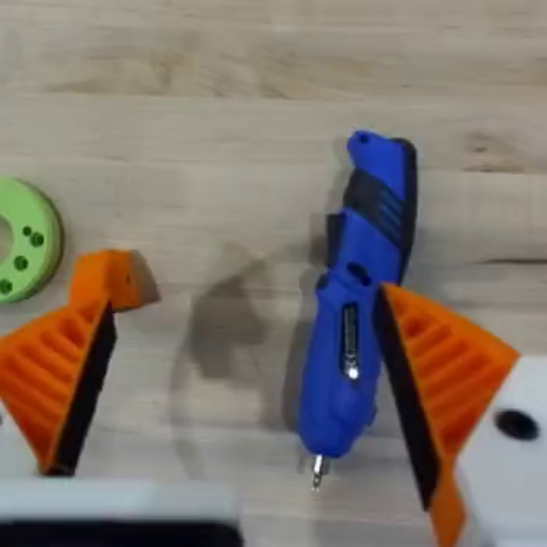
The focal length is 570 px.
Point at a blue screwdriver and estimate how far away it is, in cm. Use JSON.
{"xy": [371, 228], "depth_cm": 34.6}
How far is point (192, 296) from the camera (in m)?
0.391
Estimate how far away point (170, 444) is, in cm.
39.0
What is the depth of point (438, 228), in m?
0.379
